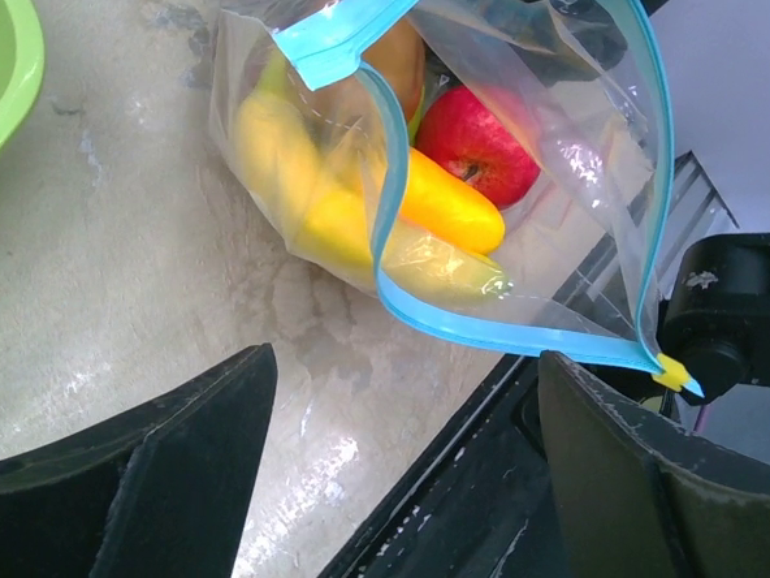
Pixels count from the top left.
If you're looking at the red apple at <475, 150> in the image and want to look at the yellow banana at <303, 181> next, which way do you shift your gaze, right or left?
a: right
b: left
b: left
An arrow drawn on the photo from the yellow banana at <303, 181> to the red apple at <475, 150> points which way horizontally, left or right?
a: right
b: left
a: right
